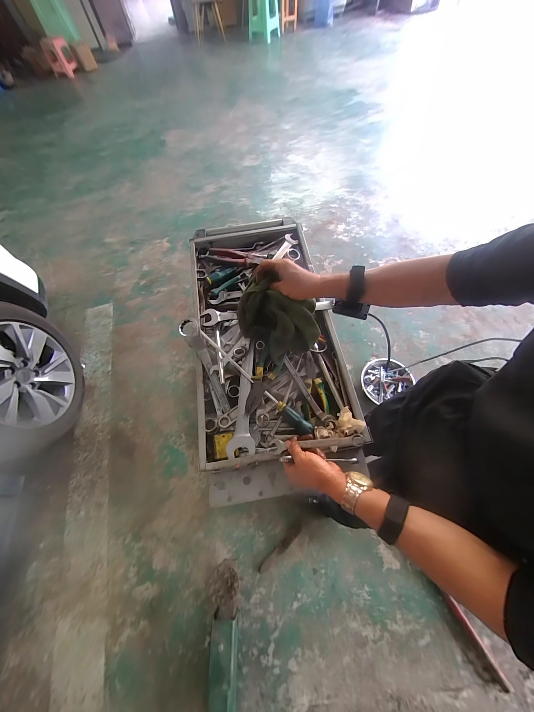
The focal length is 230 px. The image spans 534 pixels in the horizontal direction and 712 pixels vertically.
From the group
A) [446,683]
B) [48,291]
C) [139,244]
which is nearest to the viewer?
[446,683]

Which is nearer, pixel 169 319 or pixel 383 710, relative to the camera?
pixel 383 710

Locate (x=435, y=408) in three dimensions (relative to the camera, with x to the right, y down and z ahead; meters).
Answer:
(0.279, 0.086, 0.381)

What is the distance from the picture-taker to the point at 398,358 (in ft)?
4.269

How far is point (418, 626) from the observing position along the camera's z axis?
34.08 inches

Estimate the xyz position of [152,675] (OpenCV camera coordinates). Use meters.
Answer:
(-0.424, 1.184, 0.855)

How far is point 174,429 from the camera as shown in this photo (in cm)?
125.6

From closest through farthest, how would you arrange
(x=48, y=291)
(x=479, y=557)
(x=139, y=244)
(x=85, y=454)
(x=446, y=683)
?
1. (x=479, y=557)
2. (x=446, y=683)
3. (x=85, y=454)
4. (x=48, y=291)
5. (x=139, y=244)

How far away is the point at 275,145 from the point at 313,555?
118.85 inches

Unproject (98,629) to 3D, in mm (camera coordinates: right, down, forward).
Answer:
(-654, 1059, 895)

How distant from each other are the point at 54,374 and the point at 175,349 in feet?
1.902

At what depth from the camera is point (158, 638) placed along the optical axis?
0.880 m

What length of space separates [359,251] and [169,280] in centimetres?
133.3

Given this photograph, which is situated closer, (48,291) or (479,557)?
(479,557)

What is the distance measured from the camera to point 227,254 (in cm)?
67.1

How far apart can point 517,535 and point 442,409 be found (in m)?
0.161

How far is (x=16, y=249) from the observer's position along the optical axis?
1624 millimetres

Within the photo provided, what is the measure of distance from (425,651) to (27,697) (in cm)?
146.8

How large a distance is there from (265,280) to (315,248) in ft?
4.490

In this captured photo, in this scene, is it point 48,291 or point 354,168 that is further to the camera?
point 354,168

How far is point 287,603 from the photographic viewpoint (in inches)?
36.01

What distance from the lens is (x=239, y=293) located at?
673 millimetres

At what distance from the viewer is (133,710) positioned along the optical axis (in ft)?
2.693
